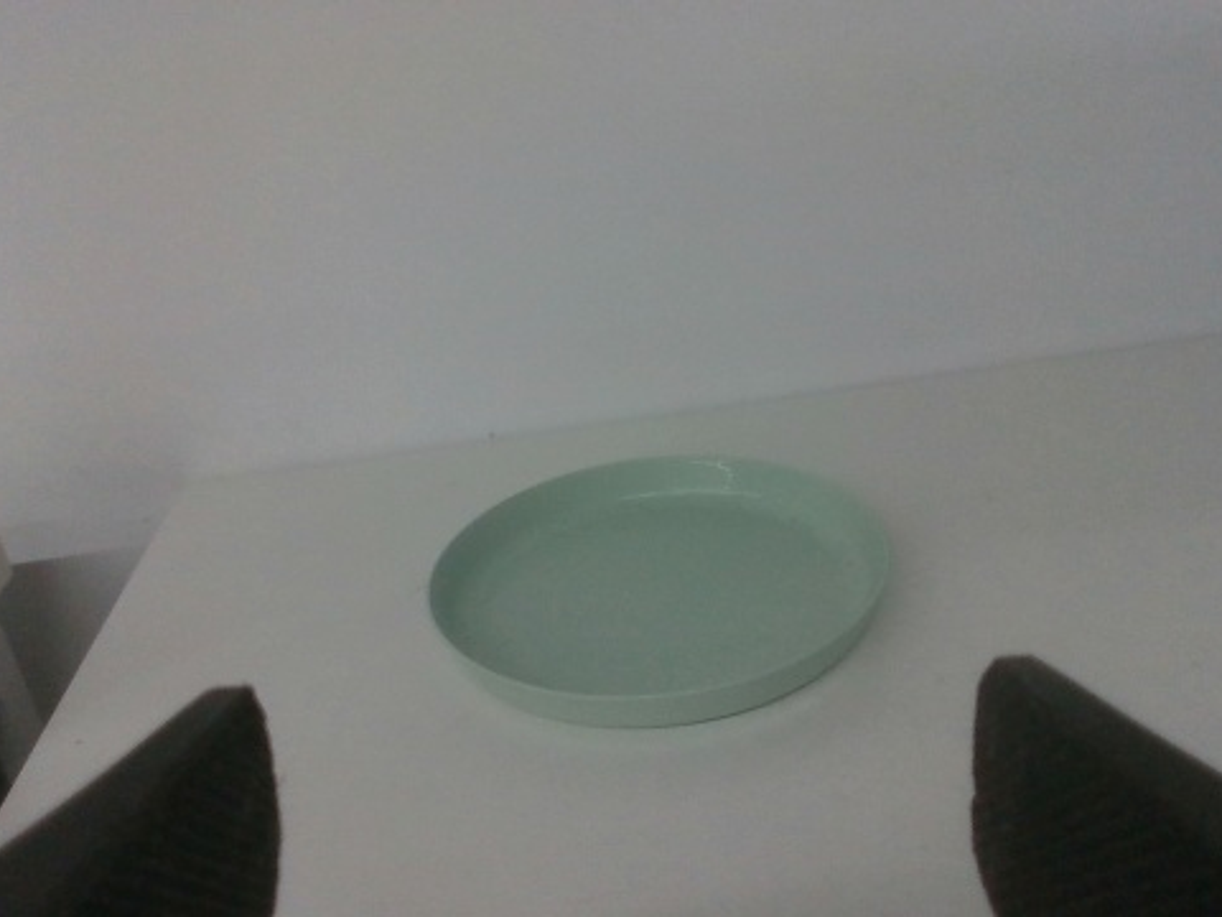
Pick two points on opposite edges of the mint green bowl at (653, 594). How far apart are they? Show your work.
True size: about 17.7 cm
Edges: (431, 592), (879, 592)
Size in pixels = 879 - 431 = 448 px
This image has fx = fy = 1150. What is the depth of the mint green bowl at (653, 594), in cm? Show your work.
Depth = focal length * true size / size in pixels = 1150 * 17.7 / 448 = 45.4 cm
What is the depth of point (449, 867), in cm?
34.1
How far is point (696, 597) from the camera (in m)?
0.456
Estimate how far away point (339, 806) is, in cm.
37.4
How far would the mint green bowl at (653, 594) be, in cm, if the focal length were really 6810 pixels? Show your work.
Depth = focal length * true size / size in pixels = 6810 * 17.7 / 448 = 269.1 cm
